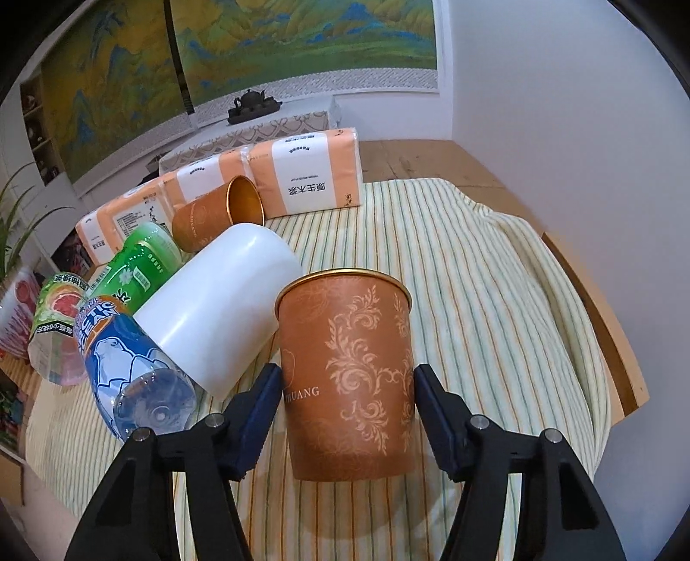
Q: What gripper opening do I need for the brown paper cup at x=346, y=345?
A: About 0.053 metres.
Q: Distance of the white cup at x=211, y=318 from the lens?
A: About 0.118 metres.
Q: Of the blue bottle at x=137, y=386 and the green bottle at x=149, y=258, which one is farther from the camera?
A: The green bottle.
